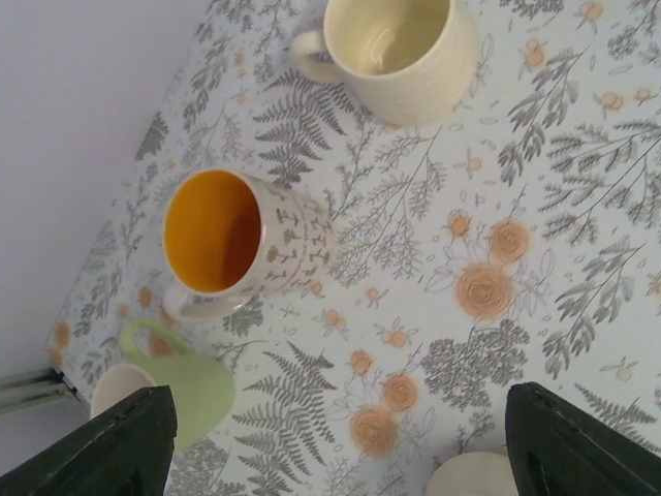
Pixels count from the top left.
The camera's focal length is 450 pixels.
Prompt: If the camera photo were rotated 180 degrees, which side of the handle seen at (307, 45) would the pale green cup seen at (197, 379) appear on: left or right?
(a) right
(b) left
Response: a

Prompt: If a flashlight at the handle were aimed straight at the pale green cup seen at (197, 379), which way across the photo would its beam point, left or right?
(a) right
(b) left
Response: b

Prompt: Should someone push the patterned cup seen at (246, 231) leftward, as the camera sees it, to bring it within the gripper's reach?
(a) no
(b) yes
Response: a

